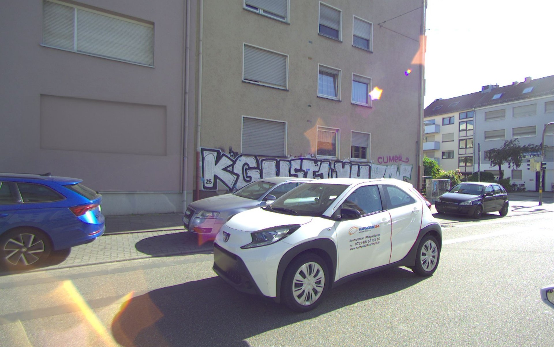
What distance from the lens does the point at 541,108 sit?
37.3 m

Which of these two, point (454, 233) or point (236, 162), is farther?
point (236, 162)

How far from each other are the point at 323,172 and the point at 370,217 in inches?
371

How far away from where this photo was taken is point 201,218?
20.1 feet

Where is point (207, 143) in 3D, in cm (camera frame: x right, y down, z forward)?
(-264, -113, 1050)

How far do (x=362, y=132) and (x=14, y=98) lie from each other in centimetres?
1343

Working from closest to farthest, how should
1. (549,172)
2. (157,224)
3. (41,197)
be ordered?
1. (41,197)
2. (157,224)
3. (549,172)

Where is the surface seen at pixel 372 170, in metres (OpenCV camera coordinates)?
(4.91, -0.26, 14.99)

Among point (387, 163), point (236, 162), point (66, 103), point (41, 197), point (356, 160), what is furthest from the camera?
point (387, 163)

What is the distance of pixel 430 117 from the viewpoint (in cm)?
5091

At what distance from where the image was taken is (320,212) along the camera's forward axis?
12.4ft

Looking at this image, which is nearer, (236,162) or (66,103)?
(66,103)

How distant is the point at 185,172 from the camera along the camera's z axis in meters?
10.1

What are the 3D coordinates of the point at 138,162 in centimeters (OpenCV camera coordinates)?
(-459, -40, 930)

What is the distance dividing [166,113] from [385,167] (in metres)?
11.4

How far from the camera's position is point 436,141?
161 ft

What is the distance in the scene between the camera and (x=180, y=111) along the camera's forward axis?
9.89 meters

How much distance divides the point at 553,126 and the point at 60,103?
50.2m

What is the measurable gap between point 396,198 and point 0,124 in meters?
9.94

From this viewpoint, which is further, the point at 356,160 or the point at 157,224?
the point at 356,160

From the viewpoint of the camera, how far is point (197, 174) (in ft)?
33.7

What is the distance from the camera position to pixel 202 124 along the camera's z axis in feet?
34.0

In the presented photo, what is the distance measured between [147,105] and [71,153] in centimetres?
260
